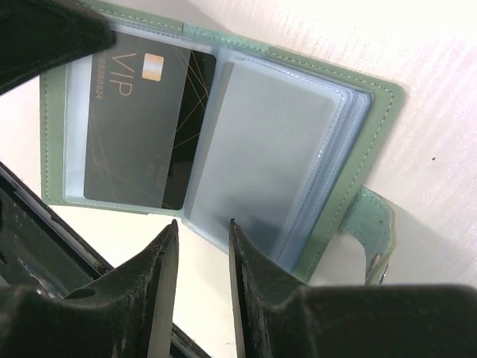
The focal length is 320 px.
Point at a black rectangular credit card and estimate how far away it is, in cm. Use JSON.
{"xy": [148, 121], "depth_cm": 15.4}
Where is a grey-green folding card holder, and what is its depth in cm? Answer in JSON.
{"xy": [273, 155], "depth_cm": 14.1}
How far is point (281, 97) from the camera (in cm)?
13.2
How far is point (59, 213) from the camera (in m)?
0.276
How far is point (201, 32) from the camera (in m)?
0.142
